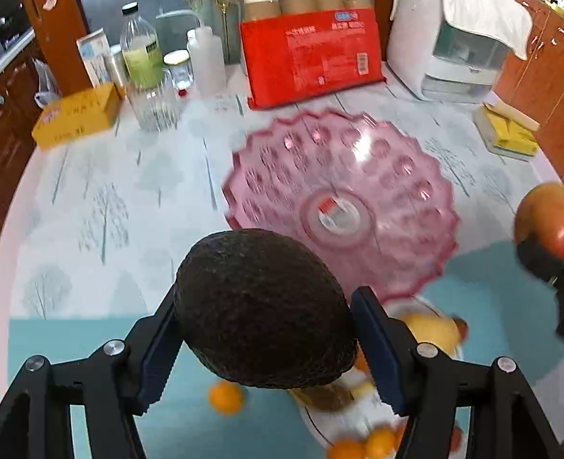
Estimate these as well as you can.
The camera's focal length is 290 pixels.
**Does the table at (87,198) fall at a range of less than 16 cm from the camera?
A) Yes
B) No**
B

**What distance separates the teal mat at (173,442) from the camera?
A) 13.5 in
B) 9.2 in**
B

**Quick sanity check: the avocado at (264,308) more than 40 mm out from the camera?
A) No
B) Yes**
B

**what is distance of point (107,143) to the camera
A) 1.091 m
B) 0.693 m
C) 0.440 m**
C

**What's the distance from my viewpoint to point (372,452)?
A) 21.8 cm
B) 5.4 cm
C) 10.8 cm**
A

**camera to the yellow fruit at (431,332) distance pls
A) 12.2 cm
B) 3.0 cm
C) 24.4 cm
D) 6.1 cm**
C

